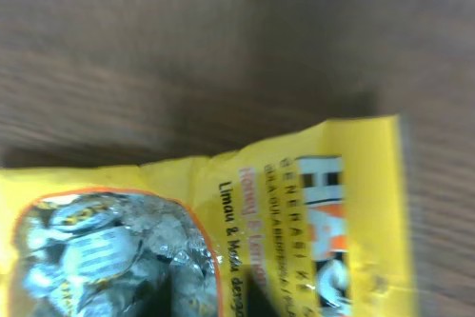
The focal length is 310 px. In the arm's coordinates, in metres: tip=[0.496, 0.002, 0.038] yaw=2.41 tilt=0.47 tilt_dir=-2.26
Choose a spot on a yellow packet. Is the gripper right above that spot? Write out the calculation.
Yellow packet: at (292, 201)
Going straight down, the gripper lands at: (203, 280)
Error right in the picture ≈ 0.026 m
Error up in the picture ≈ 0.025 m
Picture right, in the arm's axes = (cos(yaw), sin(yaw)) = (cos(2.41), sin(2.41)) = (-0.744, 0.668)
Picture up, in the arm's axes = (-sin(yaw), cos(yaw)) = (-0.668, -0.744)
Move = error right × picture right + error up × picture up = 0.026 × (-0.744, 0.668) + 0.025 × (-0.668, -0.744) = (-0.036, -0.001) m
New position = tip + move = (0.496, 0.002) + (-0.036, -0.001) = (0.460, 0.001) m
Length of the move = √((-0.036)² + (-0.001)²) = 0.036 m
Lined up (within 0.02 m)? 0.036 ≥ 0.02, so no
